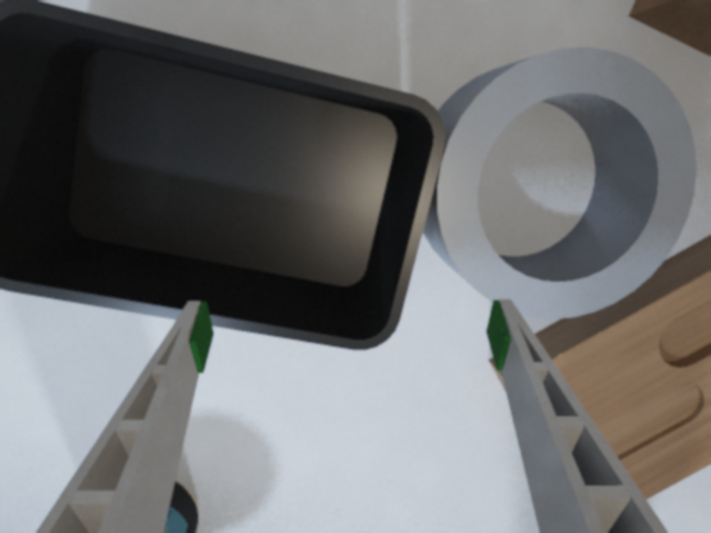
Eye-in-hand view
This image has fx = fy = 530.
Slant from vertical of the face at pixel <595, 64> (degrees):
90°
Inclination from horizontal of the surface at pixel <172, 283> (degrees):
90°
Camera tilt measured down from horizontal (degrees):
75°
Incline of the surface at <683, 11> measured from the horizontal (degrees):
90°
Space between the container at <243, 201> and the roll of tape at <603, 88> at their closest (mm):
7 mm
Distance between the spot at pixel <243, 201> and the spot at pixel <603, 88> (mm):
158 mm
